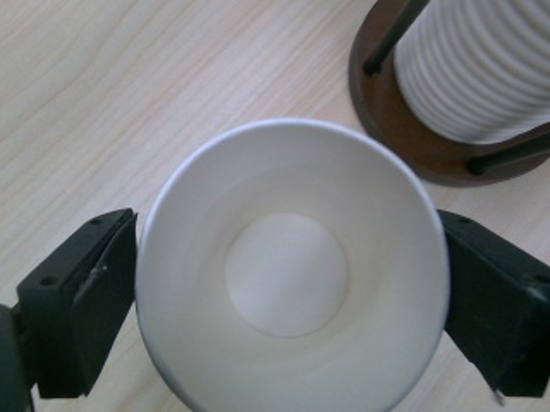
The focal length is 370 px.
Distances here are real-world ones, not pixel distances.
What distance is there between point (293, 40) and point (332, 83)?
29 millimetres

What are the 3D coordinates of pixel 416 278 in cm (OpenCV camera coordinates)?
(3.2, 1.7, 8.8)

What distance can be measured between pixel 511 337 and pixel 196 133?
5.56 inches

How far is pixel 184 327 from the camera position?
3.44 inches

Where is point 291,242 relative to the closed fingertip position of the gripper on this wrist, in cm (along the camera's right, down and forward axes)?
(0.6, 0.4, 0.6)

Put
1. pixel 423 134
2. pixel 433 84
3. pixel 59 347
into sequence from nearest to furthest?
pixel 59 347 < pixel 433 84 < pixel 423 134

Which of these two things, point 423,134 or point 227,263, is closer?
point 227,263

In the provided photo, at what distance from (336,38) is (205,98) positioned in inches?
2.82

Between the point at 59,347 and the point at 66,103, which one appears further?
the point at 66,103

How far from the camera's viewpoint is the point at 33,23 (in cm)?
16.7

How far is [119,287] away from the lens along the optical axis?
77mm

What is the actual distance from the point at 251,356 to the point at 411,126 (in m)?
0.128

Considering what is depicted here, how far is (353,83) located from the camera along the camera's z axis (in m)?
0.177

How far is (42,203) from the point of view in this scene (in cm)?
15.8

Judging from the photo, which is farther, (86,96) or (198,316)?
(86,96)

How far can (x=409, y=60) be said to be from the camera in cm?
16.1

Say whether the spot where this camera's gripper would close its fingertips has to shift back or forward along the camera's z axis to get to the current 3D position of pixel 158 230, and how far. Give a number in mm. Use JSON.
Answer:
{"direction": "back", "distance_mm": 32}

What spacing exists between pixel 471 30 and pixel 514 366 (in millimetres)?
104

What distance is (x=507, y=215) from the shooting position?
18.7 centimetres

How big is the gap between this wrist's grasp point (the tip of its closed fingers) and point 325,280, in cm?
2.2

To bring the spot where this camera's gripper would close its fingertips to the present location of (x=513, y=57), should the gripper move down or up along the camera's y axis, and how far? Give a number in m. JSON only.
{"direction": "up", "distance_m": 0.053}

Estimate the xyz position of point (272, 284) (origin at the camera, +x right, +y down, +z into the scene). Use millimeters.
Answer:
(-1, 24, 116)

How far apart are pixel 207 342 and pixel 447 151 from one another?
5.48 inches

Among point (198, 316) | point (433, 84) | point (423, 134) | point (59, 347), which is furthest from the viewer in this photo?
point (423, 134)

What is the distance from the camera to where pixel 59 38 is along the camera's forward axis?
0.168 meters

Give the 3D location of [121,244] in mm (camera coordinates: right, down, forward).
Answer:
(-34, 9, 79)

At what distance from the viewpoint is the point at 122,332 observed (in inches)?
6.18
